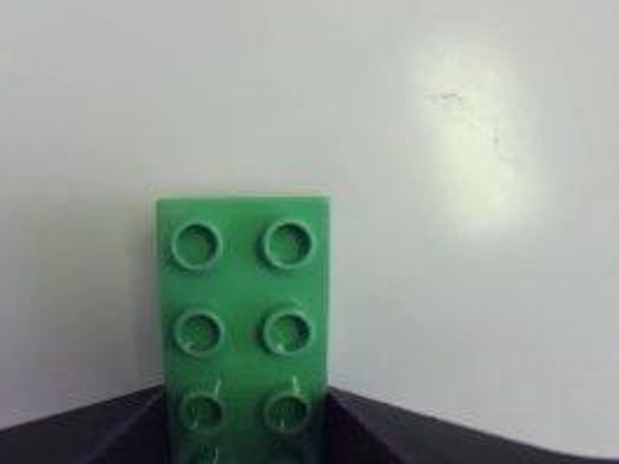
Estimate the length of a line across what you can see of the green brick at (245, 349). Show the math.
Physical size ~ 3.3 cm
Opposite edges: (162, 349), (324, 349)
Size in the image = 324 - 162 = 162 px
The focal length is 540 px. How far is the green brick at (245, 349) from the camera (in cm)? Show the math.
Depth = focal length * physical size / size in the image = 540 * 3.3 / 162 = 11.0 cm
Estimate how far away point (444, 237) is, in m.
0.12
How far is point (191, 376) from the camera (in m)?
0.11
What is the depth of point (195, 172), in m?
0.12
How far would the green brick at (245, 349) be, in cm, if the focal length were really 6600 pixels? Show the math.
Depth = focal length * physical size / size in the image = 6600 * 3.3 / 162 = 134.4 cm
